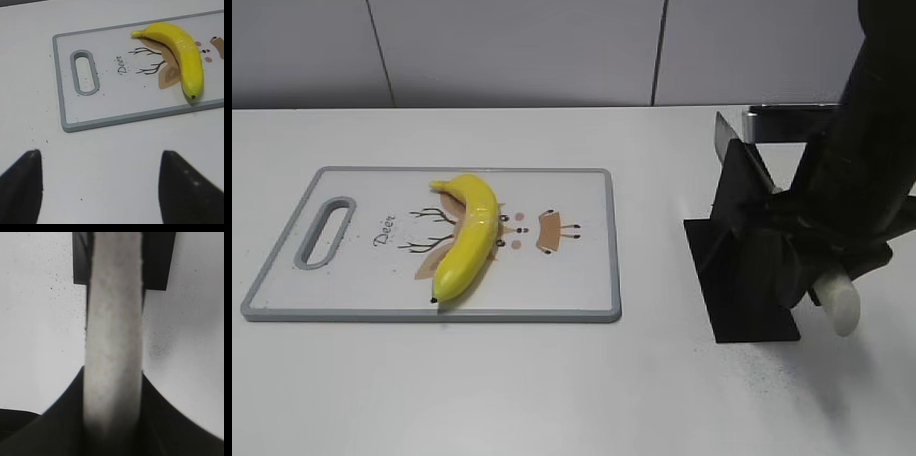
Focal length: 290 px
From the hand's current position, the board at (x=75, y=109) is to the left.
The approach depth from the fingertips to the board at (x=75, y=109) is about 12 inches.
